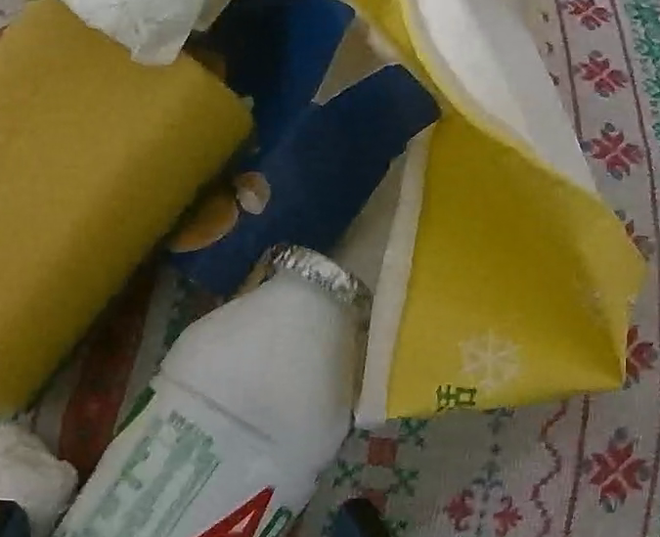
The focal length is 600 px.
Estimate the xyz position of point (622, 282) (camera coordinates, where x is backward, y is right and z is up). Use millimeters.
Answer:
(-91, 48, -1)

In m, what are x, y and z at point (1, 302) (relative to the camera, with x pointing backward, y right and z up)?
(-0.102, -0.061, -0.005)

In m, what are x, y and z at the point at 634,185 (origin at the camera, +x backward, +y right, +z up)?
(-0.151, 0.085, 0.025)

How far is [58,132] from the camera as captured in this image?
100 mm

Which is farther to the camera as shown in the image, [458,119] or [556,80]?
[556,80]

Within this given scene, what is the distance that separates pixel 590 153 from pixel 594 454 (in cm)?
7.9

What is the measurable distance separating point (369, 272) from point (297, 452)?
0.041 m

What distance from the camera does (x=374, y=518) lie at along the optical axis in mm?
101

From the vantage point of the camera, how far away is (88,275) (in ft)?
0.343

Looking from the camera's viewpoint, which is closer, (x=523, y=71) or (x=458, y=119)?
(x=523, y=71)

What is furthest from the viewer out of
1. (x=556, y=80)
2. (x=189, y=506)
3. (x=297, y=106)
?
(x=556, y=80)

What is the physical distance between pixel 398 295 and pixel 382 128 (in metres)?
0.041

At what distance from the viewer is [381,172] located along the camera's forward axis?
0.132 metres

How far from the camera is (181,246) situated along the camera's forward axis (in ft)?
0.400

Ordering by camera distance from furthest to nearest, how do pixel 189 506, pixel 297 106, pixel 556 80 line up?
pixel 556 80 > pixel 297 106 > pixel 189 506

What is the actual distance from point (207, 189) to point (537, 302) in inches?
2.68

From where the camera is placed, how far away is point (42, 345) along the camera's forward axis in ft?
0.350

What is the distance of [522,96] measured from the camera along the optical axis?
91mm

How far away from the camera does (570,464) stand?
0.407 ft

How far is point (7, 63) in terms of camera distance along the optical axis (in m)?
0.108

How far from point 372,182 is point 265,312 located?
41mm
